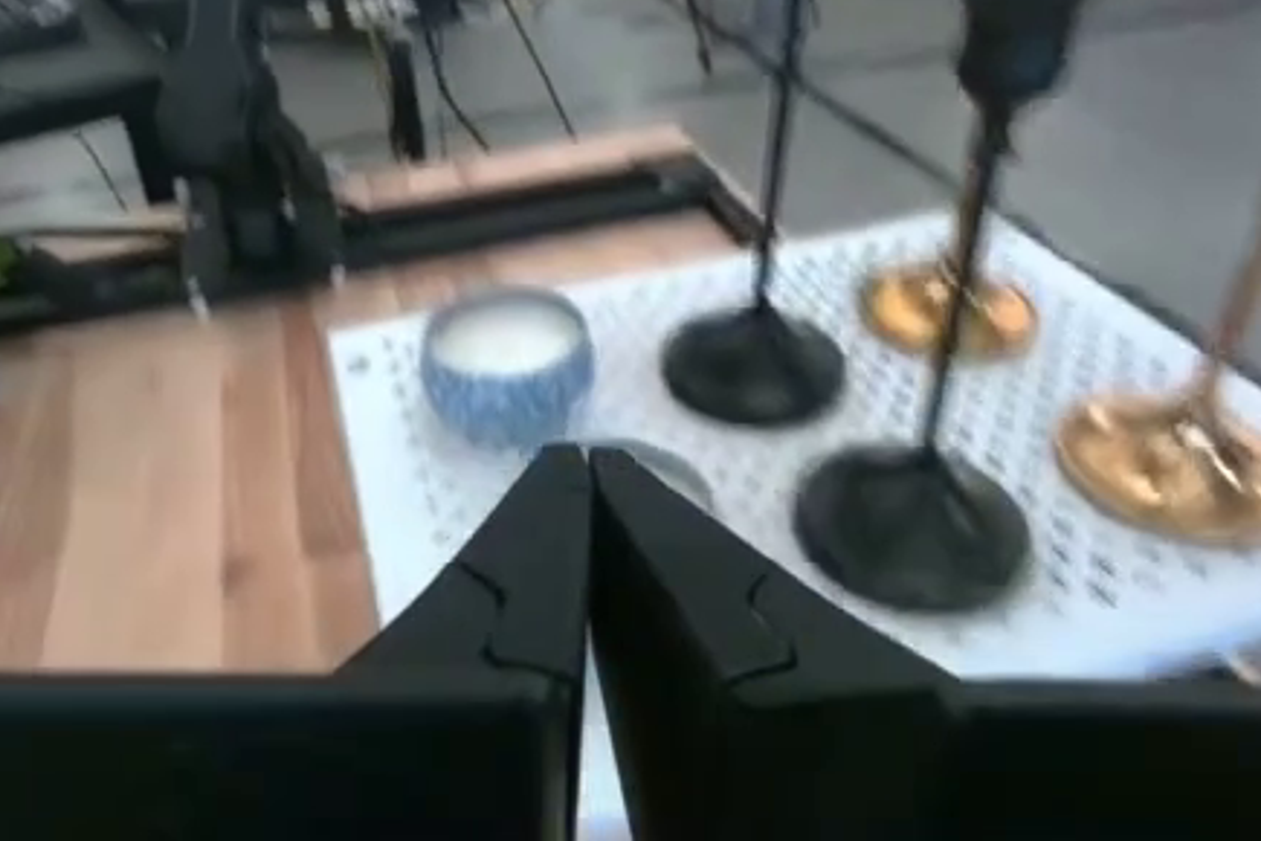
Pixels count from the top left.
| the blue-patterned candle cup seen at (505, 366) breadth | 0.06m |
| the blue-patterned candle cup seen at (505, 366) camera range | 0.32m |
| the black candle stick holder seen at (911, 526) depth from viewpoint | 0.27m |
